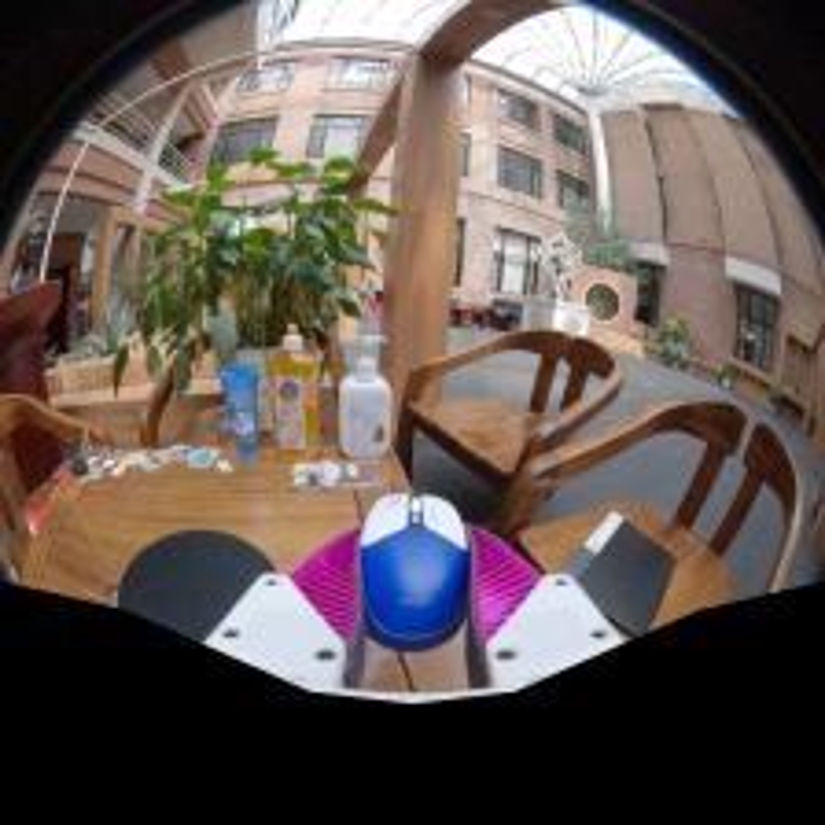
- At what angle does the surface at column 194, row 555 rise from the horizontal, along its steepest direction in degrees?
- 1°.
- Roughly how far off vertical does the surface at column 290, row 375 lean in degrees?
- 10°.
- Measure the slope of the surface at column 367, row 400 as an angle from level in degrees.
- 83°.
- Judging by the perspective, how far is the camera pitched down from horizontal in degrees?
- 23°.
